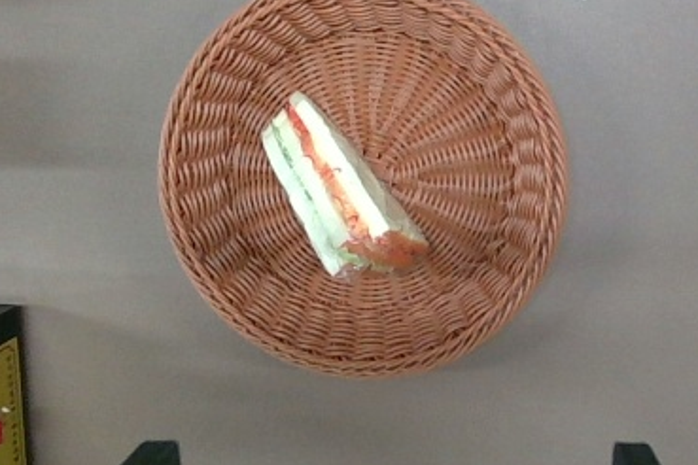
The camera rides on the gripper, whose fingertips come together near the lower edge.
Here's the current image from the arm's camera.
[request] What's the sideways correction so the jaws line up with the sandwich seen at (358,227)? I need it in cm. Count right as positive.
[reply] -4.8
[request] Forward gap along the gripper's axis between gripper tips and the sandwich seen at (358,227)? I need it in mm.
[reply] 302
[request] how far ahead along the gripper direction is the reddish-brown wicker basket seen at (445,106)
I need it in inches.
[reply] 16.1
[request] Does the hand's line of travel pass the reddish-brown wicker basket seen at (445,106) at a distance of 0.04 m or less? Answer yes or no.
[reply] No
